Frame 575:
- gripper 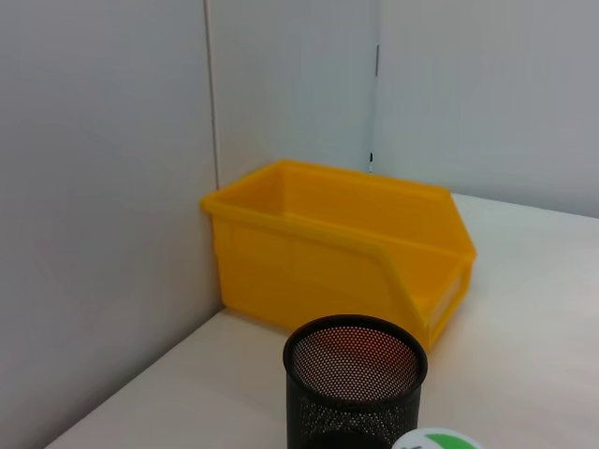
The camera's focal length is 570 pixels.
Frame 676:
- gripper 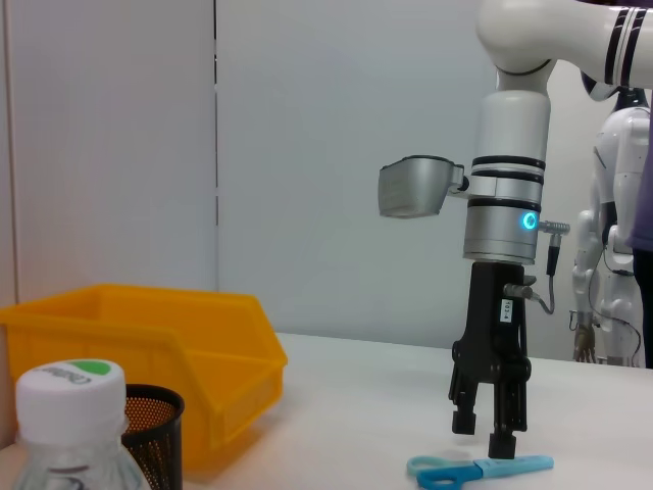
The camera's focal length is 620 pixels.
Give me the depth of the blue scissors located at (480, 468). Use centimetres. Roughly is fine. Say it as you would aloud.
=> Fifty centimetres
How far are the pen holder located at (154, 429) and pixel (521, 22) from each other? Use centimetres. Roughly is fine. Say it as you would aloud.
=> Thirty-nine centimetres
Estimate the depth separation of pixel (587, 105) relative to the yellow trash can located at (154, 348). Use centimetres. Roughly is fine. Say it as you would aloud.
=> One hundred eighty-five centimetres
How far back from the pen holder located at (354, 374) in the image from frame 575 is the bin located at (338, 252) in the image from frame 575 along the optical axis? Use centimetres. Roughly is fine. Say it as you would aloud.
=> Eight centimetres
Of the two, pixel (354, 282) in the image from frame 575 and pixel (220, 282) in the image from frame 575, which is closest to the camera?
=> Pixel (354, 282) in the image from frame 575
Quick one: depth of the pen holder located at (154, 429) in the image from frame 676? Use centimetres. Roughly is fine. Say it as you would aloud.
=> Thirty-four centimetres
